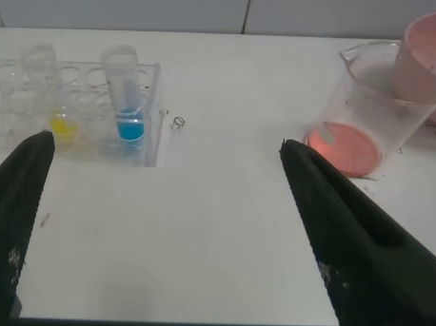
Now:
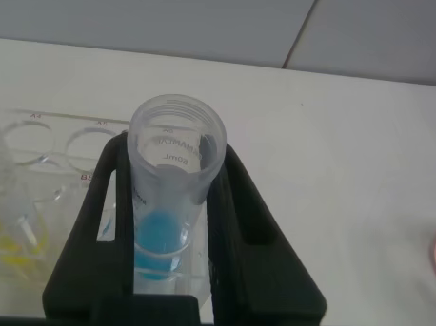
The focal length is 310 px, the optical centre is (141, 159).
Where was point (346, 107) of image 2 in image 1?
[281, 57]
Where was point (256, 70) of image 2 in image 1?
[221, 37]
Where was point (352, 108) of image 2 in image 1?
[285, 58]
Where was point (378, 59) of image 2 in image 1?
[308, 21]
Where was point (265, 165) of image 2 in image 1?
[212, 95]
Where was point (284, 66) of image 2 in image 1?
[242, 32]
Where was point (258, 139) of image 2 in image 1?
[211, 80]
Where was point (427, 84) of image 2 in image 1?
[352, 37]
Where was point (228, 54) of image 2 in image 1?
[200, 27]
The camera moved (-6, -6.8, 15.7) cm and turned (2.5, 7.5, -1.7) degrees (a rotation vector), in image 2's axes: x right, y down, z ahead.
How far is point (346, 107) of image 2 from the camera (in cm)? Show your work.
Match in image 1: (281, 57)
Lens distortion: small
Without the rotation = (281, 57) rotated by (-2.5, -7.5, 1.7) degrees = (236, 80)
Disparity in x = 236 − 346 = -110 px
Pixels from centre = 236 − 141 = 95 px
Depth = (focal length × move right − pixels from centre × move ahead) ÷ disparity = (310 × (-6) − 95 × 15.7) ÷ (-110) = (-1860 − 1491.5) ÷ (-110) = -3351.5 ÷ (-110) = 30.5 cm
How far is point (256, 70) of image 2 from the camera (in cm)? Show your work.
Match in image 1: (221, 37)
Lens distortion: small
Without the rotation = (221, 37) rotated by (-2.5, -7.5, 1.7) degrees = (181, 57)
Disparity in x = 181 − 256 = -75 px
Pixels from centre = 181 − 141 = 40 px
Depth = (focal length × move right − pixels from centre × move ahead) ÷ disparity = (310 × (-6) − 40 × 15.7) ÷ (-75) = (-1860 − 628) ÷ (-75) = -2488 ÷ (-75) = 33.2 cm
